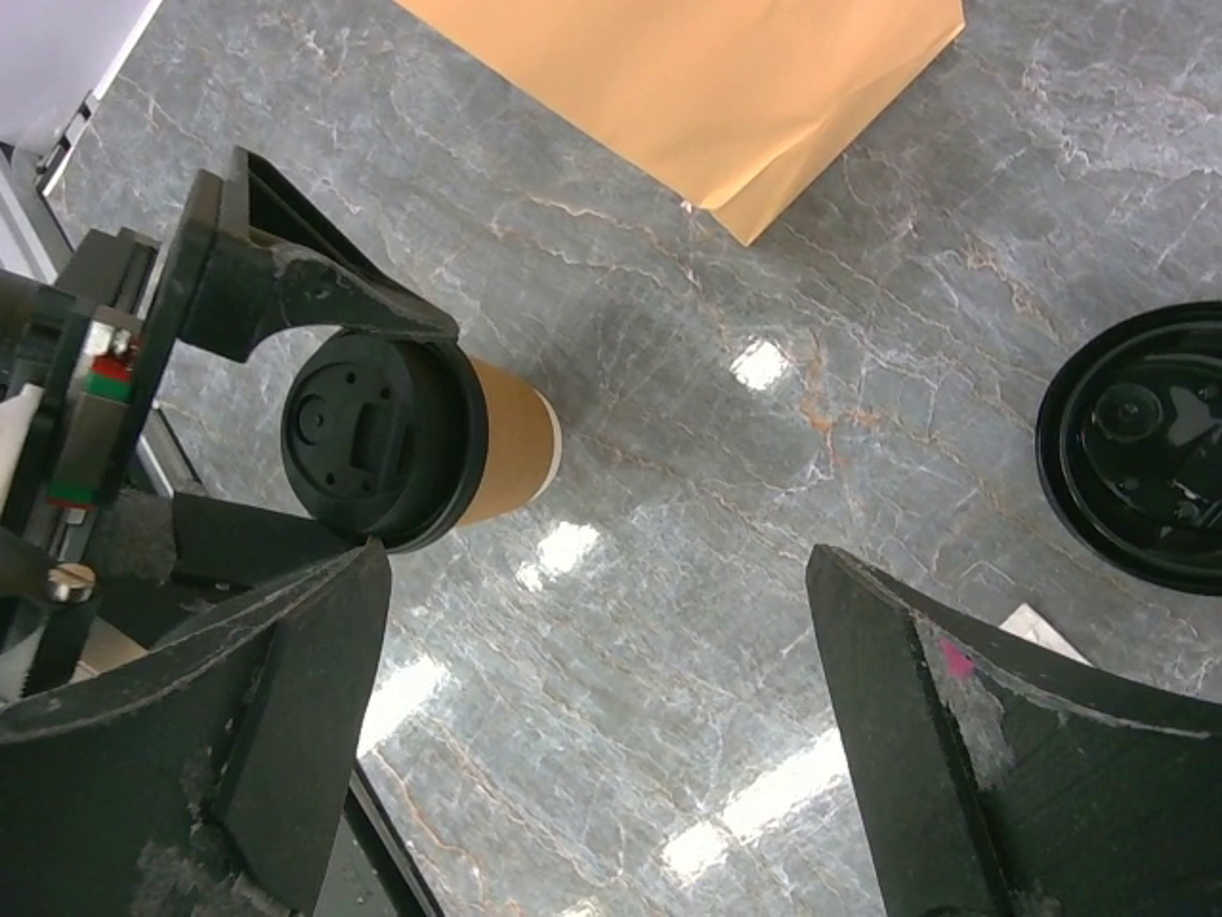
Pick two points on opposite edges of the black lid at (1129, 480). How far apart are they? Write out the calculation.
Real span: about 8.0 cm
Endpoints: (1129, 319), (1129, 572)
Apparent span = 572 - 319 = 253 px
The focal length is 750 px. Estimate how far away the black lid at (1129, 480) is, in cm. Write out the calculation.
Depth = focal length * real span / apparent span = 750 * 8.0 / 253 = 23.7 cm
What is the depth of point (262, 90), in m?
0.44
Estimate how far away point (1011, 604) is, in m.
0.27
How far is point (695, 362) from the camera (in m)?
0.32
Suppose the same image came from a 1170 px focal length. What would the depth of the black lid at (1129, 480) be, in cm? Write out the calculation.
Depth = focal length * real span / apparent span = 1170 * 8.0 / 253 = 37.0 cm
